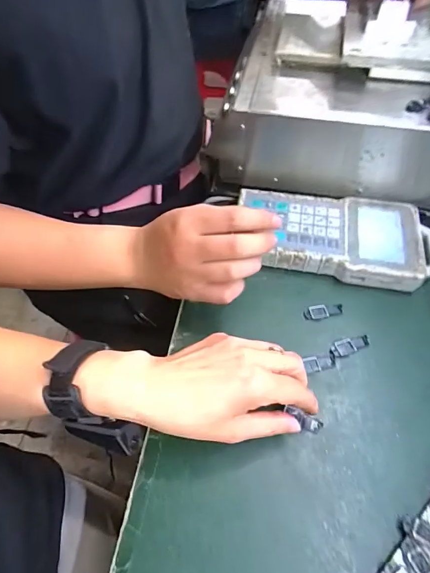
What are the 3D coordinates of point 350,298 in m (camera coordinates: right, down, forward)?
(0.144, 0.013, 0.406)

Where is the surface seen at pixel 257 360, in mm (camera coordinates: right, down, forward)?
(31, 54, 276)

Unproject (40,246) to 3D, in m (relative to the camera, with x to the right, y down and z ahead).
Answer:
(-0.176, -0.040, 0.373)

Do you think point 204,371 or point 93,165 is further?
point 93,165

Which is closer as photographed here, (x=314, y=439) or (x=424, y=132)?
(x=314, y=439)

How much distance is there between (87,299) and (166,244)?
0.28 metres

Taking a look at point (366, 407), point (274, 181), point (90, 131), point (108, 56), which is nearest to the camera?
point (366, 407)

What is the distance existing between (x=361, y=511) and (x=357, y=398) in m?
0.09

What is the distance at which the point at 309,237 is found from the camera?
41.9 cm

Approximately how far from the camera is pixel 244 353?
27.6 centimetres

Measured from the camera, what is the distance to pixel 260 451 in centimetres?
31.8

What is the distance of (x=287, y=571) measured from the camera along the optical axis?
0.889 feet

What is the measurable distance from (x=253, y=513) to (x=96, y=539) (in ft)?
0.69

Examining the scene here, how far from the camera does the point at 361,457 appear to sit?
31.6 cm

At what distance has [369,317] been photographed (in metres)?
0.39

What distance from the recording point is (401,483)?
0.994 feet

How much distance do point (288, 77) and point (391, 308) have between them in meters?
0.29

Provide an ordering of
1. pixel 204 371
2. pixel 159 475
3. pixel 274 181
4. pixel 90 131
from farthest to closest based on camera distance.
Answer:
pixel 274 181 → pixel 90 131 → pixel 159 475 → pixel 204 371

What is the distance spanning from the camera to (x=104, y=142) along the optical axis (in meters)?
0.44

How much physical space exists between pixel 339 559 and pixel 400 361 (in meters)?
0.18

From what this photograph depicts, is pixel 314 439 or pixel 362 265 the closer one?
pixel 314 439

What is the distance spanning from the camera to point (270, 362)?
0.28 meters

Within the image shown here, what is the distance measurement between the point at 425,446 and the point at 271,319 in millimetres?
169
